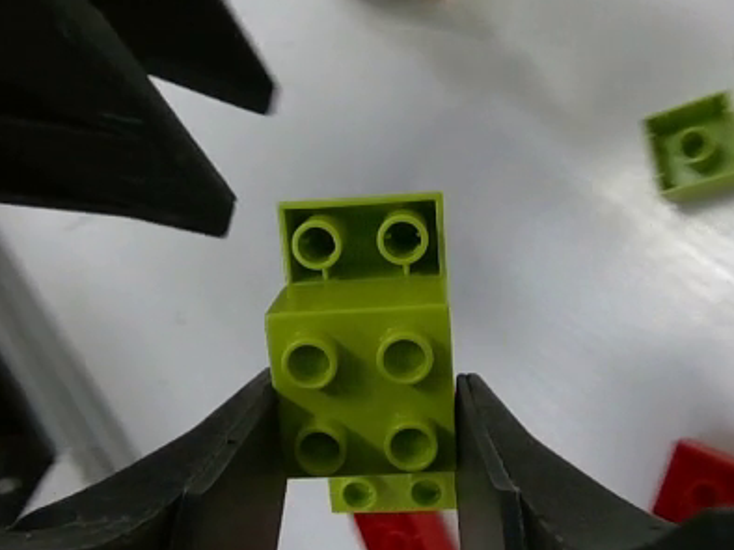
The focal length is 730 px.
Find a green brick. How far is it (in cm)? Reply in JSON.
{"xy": [701, 148], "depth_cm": 27.1}
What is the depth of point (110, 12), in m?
0.265
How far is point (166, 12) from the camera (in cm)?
26.5
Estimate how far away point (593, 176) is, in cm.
30.8
